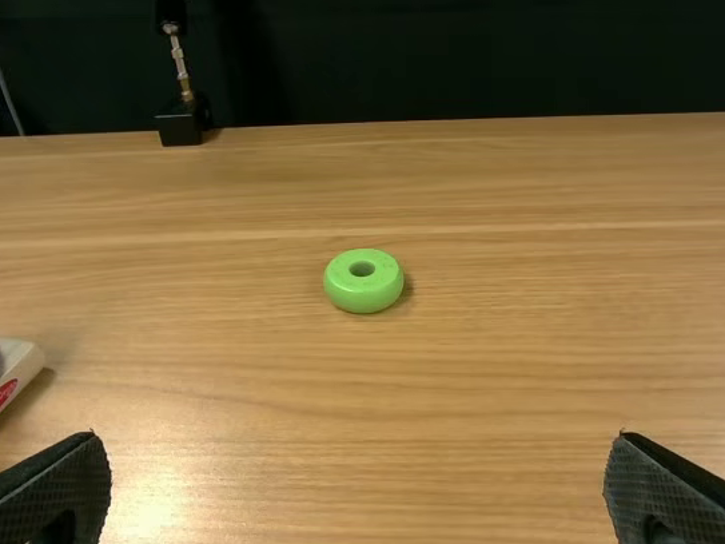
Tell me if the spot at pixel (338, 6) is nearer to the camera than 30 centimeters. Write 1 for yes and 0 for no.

0

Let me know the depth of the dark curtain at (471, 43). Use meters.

approximately 0.662 meters

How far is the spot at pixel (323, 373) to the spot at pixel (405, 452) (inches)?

approximately 2.7 inches

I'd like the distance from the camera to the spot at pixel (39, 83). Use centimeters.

approximately 74.0 centimeters

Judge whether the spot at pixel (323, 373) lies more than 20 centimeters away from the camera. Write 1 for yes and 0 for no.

1

